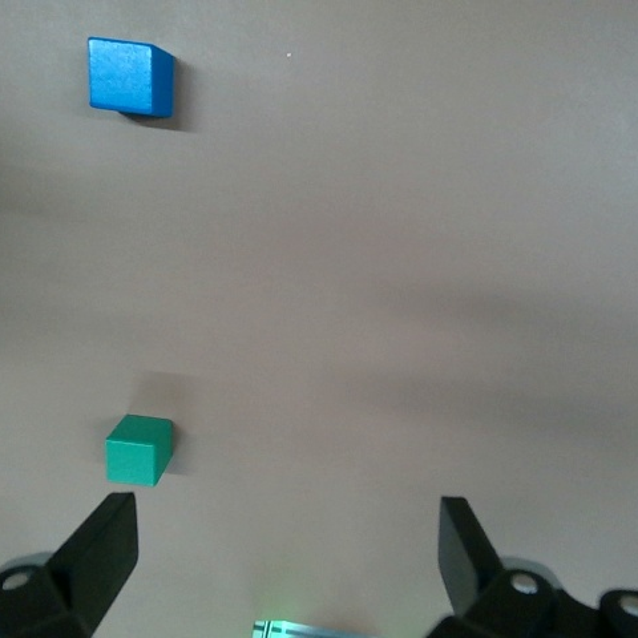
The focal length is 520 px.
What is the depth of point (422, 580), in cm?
59.0
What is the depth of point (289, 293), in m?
0.485
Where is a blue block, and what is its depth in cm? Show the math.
Position in the image: (130, 73)
Opposite edges: (89, 72), (173, 82)
Size in the image = √((173 − 89)² + (82 − 72)²) = 85 px
True size ≈ 6.2 cm
Depth = focal length × true size ÷ size in the image = 520 × 6.2 ÷ 85 = 37.9 cm
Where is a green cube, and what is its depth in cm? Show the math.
Position in the image: (140, 441)
Opposite edges: (135, 483), (141, 417)
Size in the image = √((141 − 135)² + (483 − 417)²) = 66 px
True size ≈ 6.5 cm
Depth = focal length × true size ÷ size in the image = 520 × 6.5 ÷ 66 = 51.2 cm
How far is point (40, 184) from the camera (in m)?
0.460
